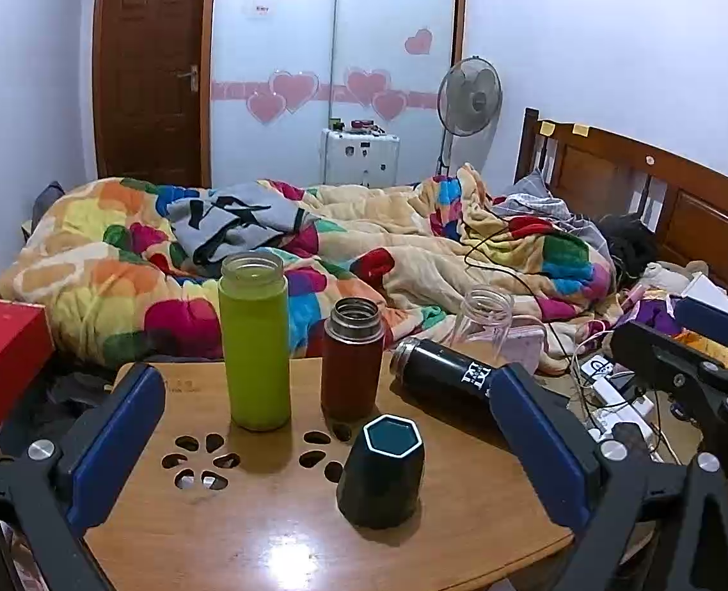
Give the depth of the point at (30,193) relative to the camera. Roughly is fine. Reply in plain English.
That's 1496 mm.
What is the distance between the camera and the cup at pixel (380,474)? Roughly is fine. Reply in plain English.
About 276 mm from the camera.
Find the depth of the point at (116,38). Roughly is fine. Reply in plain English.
The camera is 1891 mm from the point at (116,38).
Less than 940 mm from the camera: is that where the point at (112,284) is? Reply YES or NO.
YES.
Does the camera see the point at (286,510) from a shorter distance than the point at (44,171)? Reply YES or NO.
YES.
